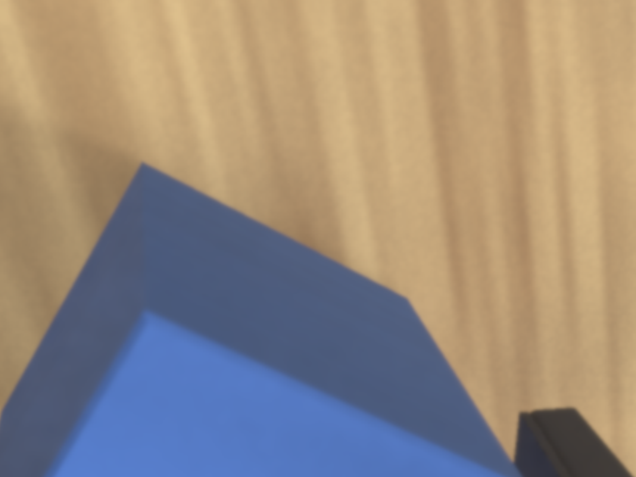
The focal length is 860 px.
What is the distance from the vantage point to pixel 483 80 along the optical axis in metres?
0.104

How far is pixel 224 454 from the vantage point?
7.1 cm

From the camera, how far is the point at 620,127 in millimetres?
110

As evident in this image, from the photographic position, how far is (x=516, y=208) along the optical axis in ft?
0.366

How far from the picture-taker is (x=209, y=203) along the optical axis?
0.099 meters

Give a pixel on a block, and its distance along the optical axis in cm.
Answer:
(233, 420), 7.0 cm

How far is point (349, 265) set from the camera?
0.361ft

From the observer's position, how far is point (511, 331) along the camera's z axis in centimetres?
11.9

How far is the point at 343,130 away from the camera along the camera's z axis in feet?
0.338
